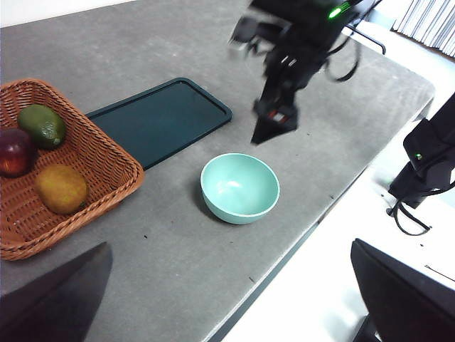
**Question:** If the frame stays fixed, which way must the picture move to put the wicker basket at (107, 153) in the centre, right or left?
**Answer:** Right

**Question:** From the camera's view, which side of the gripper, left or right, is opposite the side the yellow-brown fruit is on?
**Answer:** Right

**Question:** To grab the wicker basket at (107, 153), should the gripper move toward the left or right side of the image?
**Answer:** Left

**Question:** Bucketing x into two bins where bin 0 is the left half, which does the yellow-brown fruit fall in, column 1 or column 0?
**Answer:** Column 0

